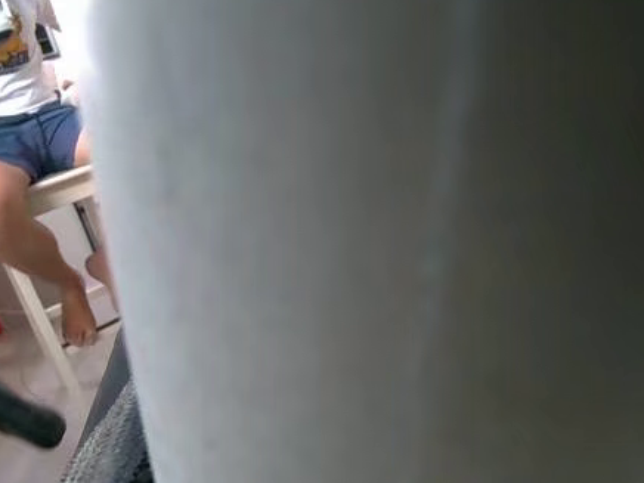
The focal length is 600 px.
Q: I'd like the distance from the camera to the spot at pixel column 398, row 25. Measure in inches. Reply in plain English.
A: The z-distance from the camera to the spot at pixel column 398, row 25 is 1.6 inches.
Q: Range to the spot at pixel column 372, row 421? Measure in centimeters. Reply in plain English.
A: The z-distance from the camera to the spot at pixel column 372, row 421 is 5.1 centimeters.
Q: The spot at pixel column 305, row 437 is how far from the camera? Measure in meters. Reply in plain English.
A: The range from the camera to the spot at pixel column 305, row 437 is 0.052 meters.
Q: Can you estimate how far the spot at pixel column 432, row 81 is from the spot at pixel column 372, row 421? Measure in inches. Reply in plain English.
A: Taking depth into account, the spot at pixel column 372, row 421 and the spot at pixel column 432, row 81 are 1.1 inches apart.
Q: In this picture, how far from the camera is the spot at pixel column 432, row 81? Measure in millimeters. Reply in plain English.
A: The spot at pixel column 432, row 81 lies at roughly 41 millimeters from the camera.
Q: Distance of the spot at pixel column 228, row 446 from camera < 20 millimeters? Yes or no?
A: No
